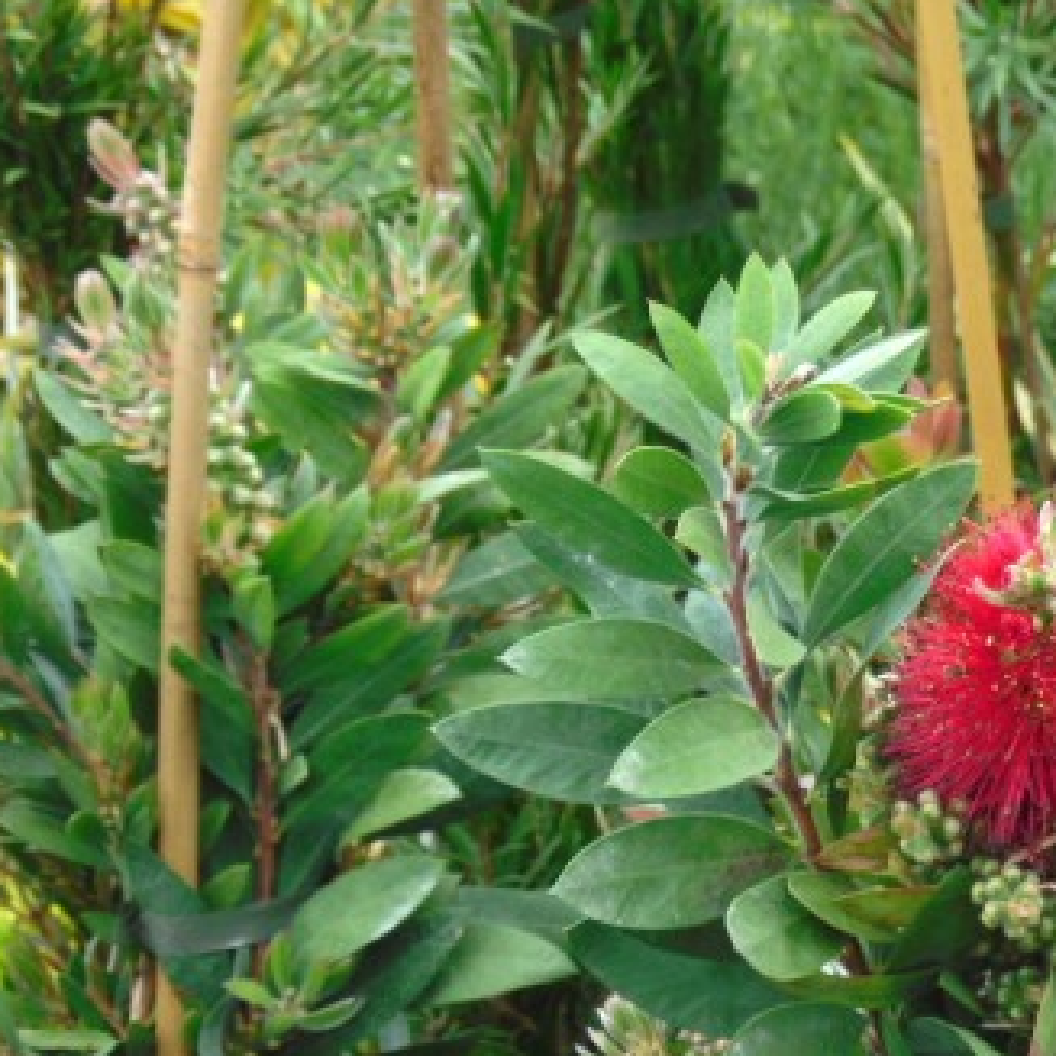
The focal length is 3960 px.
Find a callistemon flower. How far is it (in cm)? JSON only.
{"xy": [1047, 673], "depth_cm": 88.5}
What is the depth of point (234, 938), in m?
1.073
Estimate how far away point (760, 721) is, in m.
0.912
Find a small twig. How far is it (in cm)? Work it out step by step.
Location: (754, 660)
Edge pixels: (724, 447), (805, 857)
Apparent span = √((805 − 724)² + (857 − 447)²) = 418 px
Actual span ≈ 9.8 cm
Distance from the camera = focal length × actual span / apparent span = 3960 × 9.8 / 418 = 92.8 cm
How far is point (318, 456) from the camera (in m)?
1.129
